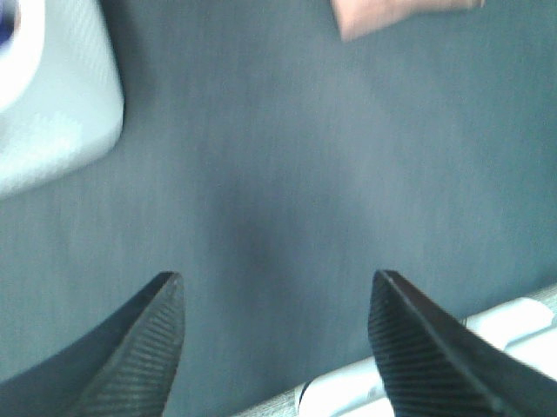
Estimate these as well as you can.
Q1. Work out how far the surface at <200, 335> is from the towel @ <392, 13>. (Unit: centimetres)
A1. Just about 37.0 cm.

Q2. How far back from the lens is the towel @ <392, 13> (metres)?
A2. Maybe 0.444 m.

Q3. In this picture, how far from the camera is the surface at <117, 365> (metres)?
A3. Close to 0.074 m.

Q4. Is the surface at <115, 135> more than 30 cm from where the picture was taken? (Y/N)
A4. Y

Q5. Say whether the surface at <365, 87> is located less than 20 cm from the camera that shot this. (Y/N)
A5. N

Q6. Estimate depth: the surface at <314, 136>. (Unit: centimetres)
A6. The surface at <314, 136> sits about 42.5 cm away.

